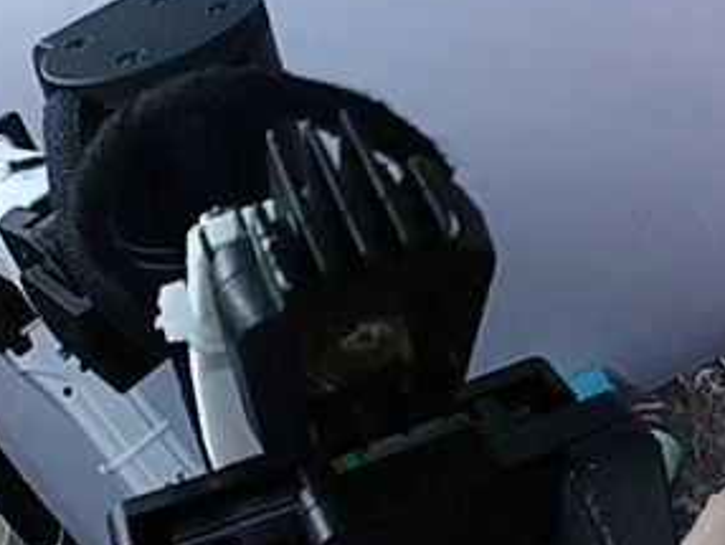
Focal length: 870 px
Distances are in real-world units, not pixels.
measured distance point (201, 59) to point (546, 97)	525 millimeters
larger camera distance point (493, 452) or point (72, 280)	Point (72, 280)
farther from viewpoint point (295, 475) vs point (510, 340)	Point (510, 340)
point (201, 59) z-depth	188 millimeters
point (546, 97) observed depth	672 millimeters
estimated depth of point (72, 467)	771 millimeters
Euclidean point (72, 467)–point (510, 340)	421 millimeters
